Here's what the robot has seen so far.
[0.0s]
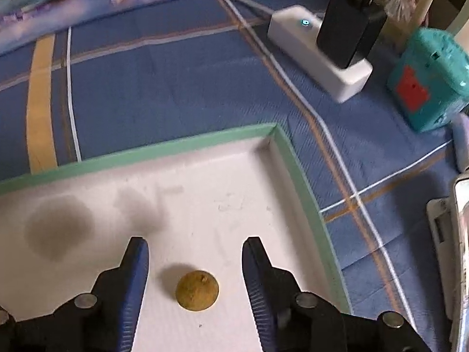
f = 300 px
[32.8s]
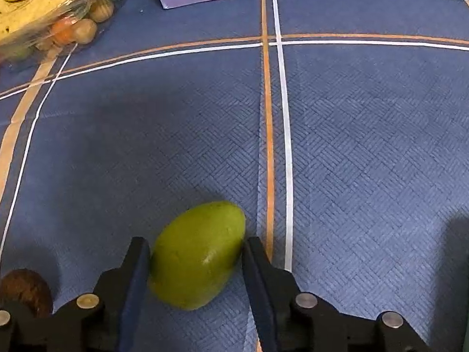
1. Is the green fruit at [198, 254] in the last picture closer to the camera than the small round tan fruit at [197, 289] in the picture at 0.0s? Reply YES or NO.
YES
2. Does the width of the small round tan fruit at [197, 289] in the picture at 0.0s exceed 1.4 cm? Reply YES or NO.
YES
